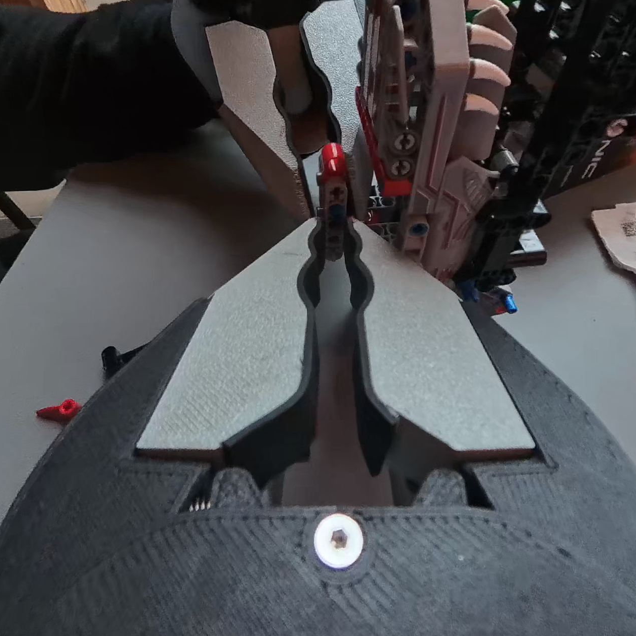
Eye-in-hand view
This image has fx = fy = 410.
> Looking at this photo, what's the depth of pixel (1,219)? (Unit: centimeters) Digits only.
125.6
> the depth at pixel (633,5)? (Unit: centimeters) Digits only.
7.8
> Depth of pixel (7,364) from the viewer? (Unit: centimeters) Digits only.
23.3
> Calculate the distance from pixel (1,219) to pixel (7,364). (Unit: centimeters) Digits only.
133.7
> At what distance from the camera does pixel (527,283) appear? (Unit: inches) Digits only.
9.2
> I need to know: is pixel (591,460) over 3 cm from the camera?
Yes
